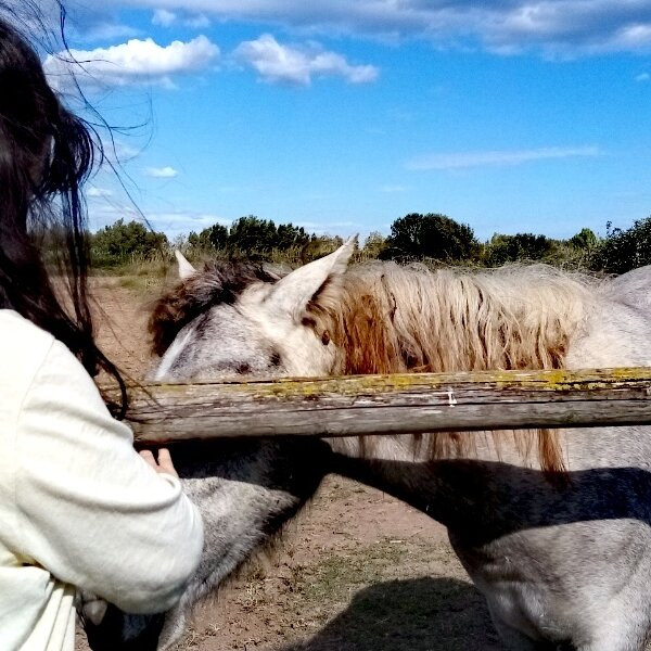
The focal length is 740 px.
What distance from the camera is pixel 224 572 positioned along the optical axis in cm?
253

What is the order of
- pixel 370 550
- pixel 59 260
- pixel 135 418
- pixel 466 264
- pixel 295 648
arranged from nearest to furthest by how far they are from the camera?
pixel 59 260, pixel 135 418, pixel 466 264, pixel 295 648, pixel 370 550

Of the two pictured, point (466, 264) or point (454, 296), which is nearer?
point (454, 296)

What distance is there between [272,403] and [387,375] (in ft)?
1.20

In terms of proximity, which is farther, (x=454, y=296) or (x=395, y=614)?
(x=395, y=614)

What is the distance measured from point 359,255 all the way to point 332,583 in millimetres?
2673

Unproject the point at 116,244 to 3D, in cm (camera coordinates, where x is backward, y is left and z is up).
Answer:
(-374, 105, 41)

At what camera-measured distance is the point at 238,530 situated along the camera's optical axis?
2459mm

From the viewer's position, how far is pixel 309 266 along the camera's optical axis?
102 inches

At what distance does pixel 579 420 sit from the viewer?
2.29m

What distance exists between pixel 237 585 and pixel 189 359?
0.86 m

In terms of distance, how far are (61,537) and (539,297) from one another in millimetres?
2042

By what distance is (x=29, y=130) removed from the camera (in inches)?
49.1

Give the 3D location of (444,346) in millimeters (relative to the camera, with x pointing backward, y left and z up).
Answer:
(-2568, -411, -73)

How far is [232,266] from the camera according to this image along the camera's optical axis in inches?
106

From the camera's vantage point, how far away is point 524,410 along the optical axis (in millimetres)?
2285

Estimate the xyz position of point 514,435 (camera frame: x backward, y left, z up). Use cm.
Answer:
(-260, -66, -39)

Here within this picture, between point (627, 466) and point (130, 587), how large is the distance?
2.01 meters

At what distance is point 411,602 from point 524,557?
2588 millimetres

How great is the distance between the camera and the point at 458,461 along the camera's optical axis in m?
2.63

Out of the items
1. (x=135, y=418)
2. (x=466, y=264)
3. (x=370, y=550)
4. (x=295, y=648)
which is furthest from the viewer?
(x=370, y=550)

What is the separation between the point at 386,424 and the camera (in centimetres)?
226

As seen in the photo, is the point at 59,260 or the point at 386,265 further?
the point at 386,265
